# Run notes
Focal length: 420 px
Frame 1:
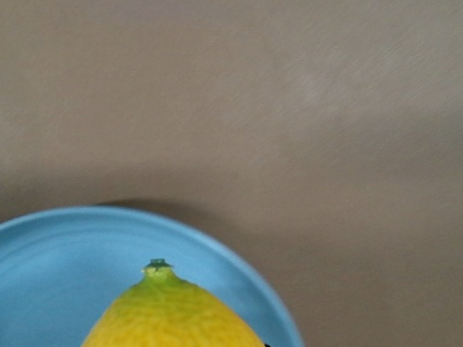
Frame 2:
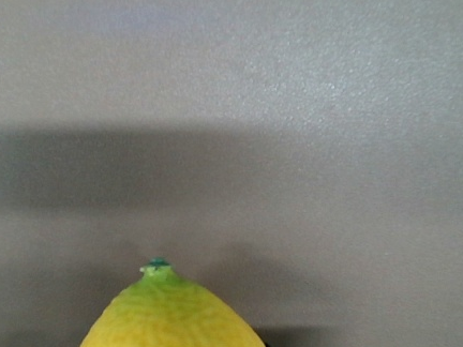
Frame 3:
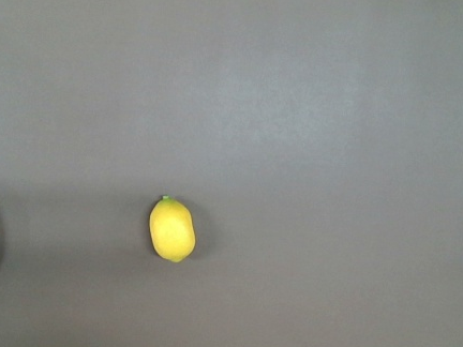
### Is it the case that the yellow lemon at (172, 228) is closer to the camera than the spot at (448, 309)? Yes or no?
yes

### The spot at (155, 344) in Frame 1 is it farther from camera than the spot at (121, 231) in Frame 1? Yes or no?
no

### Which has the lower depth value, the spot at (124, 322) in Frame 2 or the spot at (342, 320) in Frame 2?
the spot at (124, 322) in Frame 2

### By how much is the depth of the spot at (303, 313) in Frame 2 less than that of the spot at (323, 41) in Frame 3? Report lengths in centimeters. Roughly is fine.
45 cm

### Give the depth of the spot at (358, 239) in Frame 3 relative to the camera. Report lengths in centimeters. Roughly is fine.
62 cm

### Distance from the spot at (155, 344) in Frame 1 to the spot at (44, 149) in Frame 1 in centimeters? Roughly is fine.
13 cm

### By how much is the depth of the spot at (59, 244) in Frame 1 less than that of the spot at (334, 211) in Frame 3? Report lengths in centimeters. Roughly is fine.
44 cm

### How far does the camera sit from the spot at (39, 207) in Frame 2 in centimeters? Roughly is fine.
14 cm

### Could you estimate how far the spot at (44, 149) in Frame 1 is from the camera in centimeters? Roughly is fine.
19 cm

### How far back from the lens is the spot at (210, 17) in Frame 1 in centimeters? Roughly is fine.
19 cm

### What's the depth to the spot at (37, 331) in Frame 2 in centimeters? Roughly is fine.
15 cm

